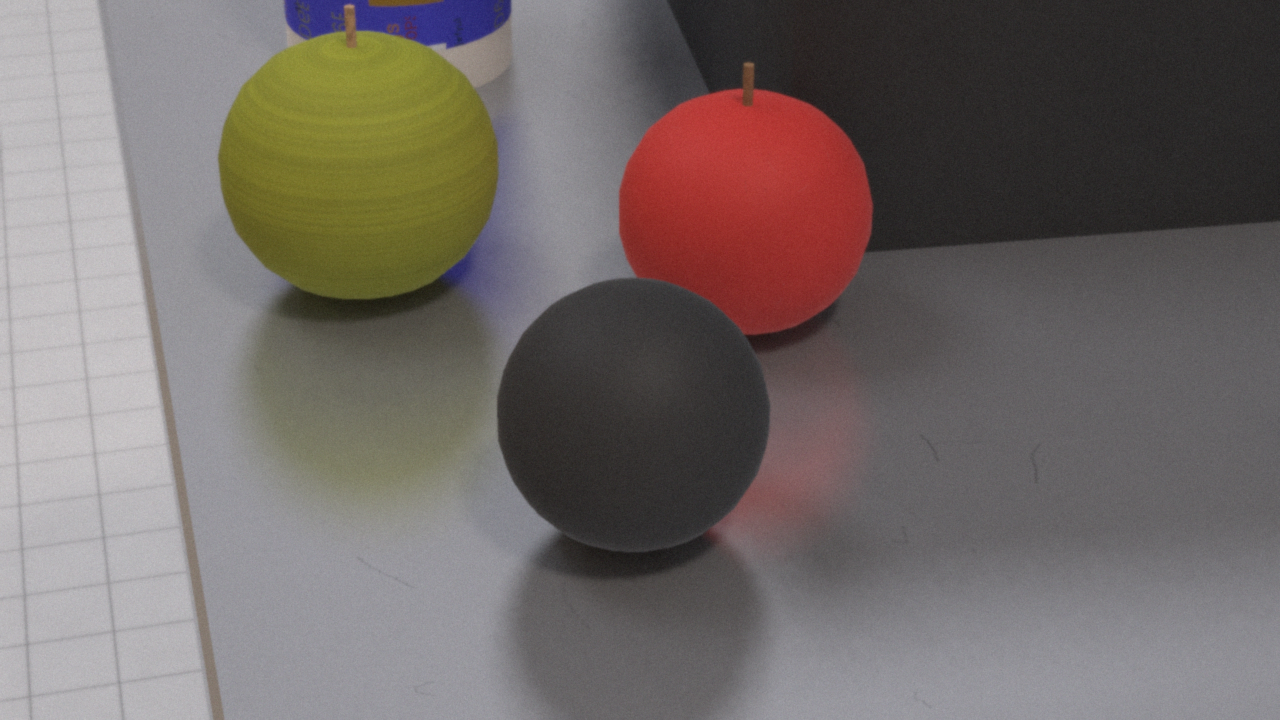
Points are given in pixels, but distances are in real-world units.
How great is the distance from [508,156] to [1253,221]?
20.5 cm

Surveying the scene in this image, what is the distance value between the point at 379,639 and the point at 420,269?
12.6 centimetres

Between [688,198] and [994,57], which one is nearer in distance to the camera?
[688,198]

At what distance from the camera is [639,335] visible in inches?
17.89

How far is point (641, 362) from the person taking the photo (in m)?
0.452

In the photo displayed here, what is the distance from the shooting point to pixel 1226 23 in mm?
584

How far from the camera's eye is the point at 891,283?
0.586m

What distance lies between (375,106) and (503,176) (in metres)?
0.102

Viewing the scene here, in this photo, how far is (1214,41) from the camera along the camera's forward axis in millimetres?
586

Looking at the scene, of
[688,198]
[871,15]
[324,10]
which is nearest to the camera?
[688,198]

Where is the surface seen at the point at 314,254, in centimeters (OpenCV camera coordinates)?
(-7.7, -2.5, 54.8)

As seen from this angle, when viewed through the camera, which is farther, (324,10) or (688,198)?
(324,10)

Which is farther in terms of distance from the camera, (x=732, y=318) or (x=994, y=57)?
(x=994, y=57)

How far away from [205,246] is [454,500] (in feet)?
0.457

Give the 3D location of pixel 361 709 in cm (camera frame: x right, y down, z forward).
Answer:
(-5.3, 6.7, 44.0)

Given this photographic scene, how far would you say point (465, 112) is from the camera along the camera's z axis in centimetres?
55.5

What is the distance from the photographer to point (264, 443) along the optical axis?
1.709ft

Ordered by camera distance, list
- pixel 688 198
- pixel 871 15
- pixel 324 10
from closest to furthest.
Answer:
pixel 688 198, pixel 871 15, pixel 324 10

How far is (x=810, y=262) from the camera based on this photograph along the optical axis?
0.535m

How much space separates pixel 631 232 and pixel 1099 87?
132 millimetres

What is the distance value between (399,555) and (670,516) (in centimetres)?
6.2

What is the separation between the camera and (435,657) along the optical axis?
45.4cm

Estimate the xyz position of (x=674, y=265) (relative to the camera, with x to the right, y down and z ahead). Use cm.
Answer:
(0.8, -2.2, 53.7)
